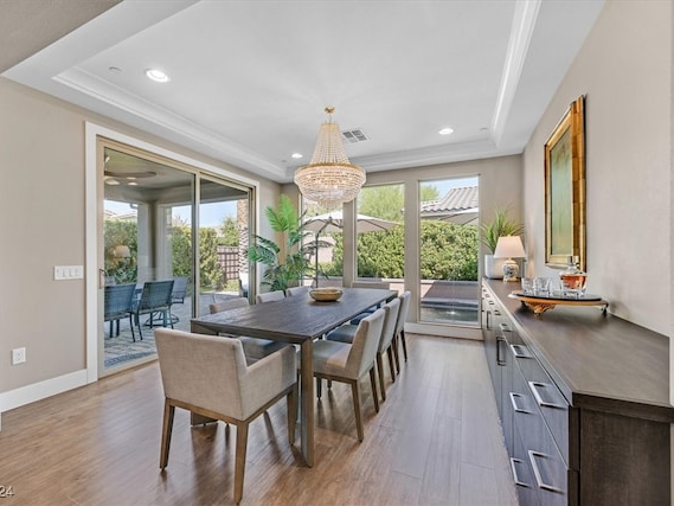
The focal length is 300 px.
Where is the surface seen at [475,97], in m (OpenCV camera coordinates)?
(1.37, -1.55, 3.09)

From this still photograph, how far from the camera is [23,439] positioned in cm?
196

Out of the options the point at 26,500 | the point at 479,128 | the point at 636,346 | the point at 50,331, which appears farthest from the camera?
the point at 479,128

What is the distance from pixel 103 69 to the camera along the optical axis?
2493 mm

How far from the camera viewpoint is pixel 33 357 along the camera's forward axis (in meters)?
2.48

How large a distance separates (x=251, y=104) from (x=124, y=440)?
309cm

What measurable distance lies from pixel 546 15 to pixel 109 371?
4.59 m

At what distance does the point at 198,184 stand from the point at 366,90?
2593 millimetres

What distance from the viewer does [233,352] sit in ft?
4.78

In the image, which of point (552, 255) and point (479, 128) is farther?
point (479, 128)

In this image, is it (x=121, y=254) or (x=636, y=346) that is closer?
(x=636, y=346)

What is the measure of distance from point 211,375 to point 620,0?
2835 mm

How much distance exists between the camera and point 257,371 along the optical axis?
5.29ft

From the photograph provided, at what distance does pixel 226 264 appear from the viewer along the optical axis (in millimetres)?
4807

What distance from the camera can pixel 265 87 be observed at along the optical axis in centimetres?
282

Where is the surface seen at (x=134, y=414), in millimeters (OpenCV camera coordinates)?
(-1596, 1265, 2322)

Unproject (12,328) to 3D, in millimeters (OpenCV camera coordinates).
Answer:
(-2635, 615, 2357)

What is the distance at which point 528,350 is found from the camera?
4.16 feet

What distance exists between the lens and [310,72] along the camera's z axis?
102 inches

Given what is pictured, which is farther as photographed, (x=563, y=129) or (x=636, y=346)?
(x=563, y=129)

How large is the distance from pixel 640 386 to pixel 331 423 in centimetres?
189

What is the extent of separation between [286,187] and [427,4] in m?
4.38

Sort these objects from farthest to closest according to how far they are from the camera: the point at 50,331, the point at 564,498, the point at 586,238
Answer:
the point at 50,331
the point at 586,238
the point at 564,498
